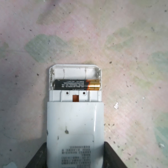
Across and up/down, how far is the white remote control at pixel (x=75, y=128) from where the TCP is pointing?
Answer:
Right: 0.1 cm and up: 2.3 cm.
i need the depth for the white remote control at pixel (x=75, y=128)
Answer:
8.4 cm.
